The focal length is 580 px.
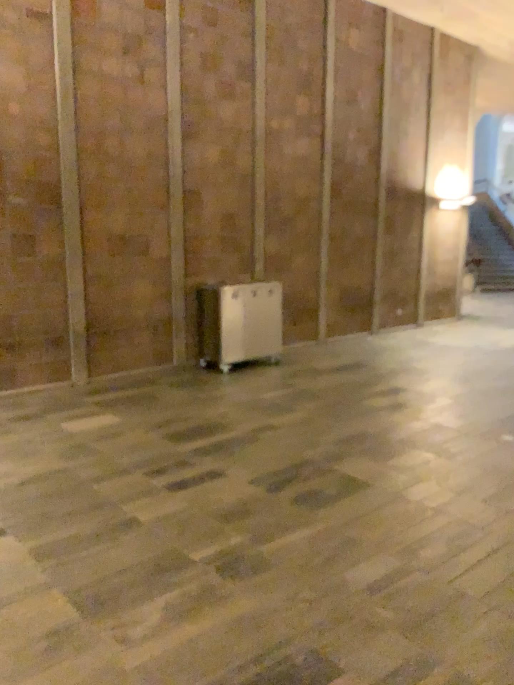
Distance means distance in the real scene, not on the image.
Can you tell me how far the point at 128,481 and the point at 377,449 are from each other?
70.7 inches

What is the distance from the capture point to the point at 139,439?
443cm

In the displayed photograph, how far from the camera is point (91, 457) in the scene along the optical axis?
13.3 ft

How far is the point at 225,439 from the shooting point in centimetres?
447

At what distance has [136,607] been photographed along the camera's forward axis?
8.00 feet

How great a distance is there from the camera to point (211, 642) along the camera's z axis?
2.23 metres

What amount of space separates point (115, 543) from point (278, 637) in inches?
41.8

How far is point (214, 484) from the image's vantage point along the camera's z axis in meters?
3.65

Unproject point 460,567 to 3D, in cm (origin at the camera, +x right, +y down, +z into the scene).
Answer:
(97, 109, 276)

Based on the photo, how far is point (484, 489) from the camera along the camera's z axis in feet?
11.8

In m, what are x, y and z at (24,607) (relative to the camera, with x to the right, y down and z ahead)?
(-0.99, 1.13, 2.43)

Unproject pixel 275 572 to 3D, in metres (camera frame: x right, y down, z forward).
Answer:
(0.08, 1.08, 2.69)

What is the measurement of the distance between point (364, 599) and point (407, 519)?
2.65ft

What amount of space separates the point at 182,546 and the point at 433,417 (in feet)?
9.09

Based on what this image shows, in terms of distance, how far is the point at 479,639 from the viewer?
7.43 feet

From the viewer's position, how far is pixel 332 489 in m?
3.58
